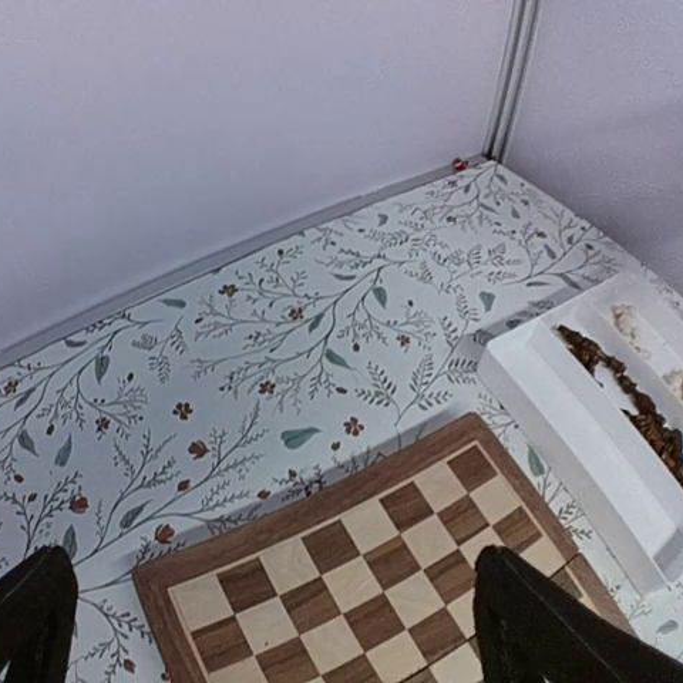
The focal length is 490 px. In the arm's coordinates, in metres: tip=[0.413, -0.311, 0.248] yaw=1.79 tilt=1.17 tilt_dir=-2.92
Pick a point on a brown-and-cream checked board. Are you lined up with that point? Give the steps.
Brown-and-cream checked board: at (343, 586)
Where the gripper would land if it went straight down: (273, 651)
Offset right in the image ≈ 0.045 m
Offset up in the image ≈ 0.041 m
Image right, in the arm's axes = (cos(yaw), sin(yaw)) = (cos(1.79), sin(1.79)) = (-0.217, 0.976)
Image up, in the arm's axes = (-sin(yaw), cos(yaw)) = (-0.976, -0.217)
Move = offset right × image right + offset up × image up = 0.045 × (-0.217, 0.976) + 0.041 × (-0.976, -0.217) = (-0.050, 0.035) m
Goal = tip + move = (0.413, -0.311) + (-0.050, 0.035) = (0.363, -0.276) m
Length of the move = √((-0.050)² + 0.035²) = 0.061 m
Lined up (within 0.02 m)? 0.061 ≥ 0.02, so no
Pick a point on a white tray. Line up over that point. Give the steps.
White tray: at (653, 527)
Where the gripper would land if it went straight down: (273, 651)
Offset right in the image ≈ 0.327 m
Offset up in the image ≈ 0.054 m
Image right, in the arm's axes = (cos(yaw), sin(yaw)) = (cos(1.79), sin(1.79)) = (-0.217, 0.976)
Image up, in the arm's axes = (-sin(yaw), cos(yaw)) = (-0.976, -0.217)
Move = offset right × image right + offset up × image up = 0.327 × (-0.217, 0.976) + 0.054 × (-0.976, -0.217) = (-0.124, 0.307) m
Goal = tip + move = (0.413, -0.311) + (-0.124, 0.307) = (0.289, -0.004) m
Length of the move = √((-0.124)² + 0.307²) = 0.331 m
Already lined up (within 0.02 m)? 0.331 ≥ 0.02, so no
